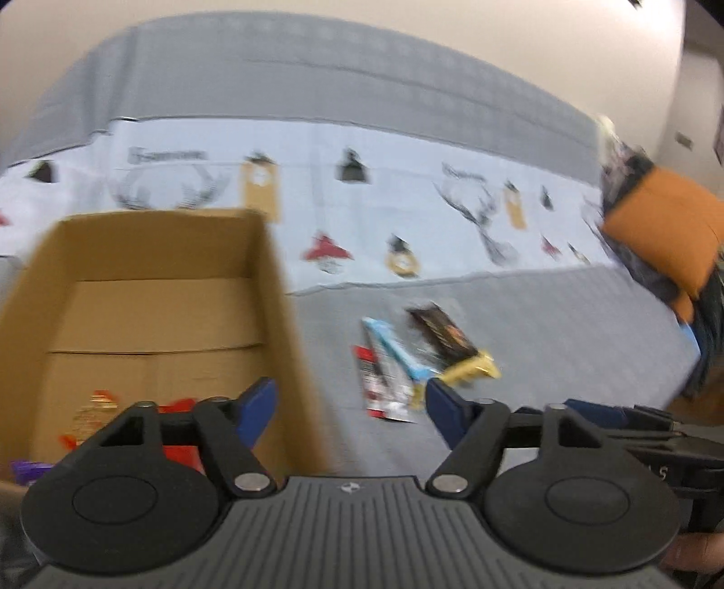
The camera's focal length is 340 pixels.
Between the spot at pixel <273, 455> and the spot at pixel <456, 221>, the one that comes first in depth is the spot at pixel <273, 455>.
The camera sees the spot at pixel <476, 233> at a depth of sixty-seven centimetres.
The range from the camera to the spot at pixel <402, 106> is sixty-one centimetres.
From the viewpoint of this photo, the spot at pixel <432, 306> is forty-eight centimetres away.
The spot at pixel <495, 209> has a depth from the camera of seventy-two centimetres.
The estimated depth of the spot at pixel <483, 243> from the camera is sixty-seven centimetres.
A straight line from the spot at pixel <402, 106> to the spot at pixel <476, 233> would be thirty-one centimetres long.
